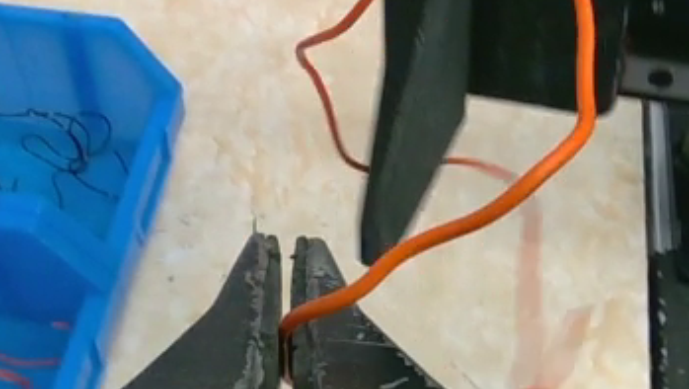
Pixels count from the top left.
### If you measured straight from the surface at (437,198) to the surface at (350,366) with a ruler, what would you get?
517 mm

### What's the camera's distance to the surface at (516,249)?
585 mm

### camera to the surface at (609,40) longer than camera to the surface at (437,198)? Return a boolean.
False

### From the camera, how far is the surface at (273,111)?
641 mm

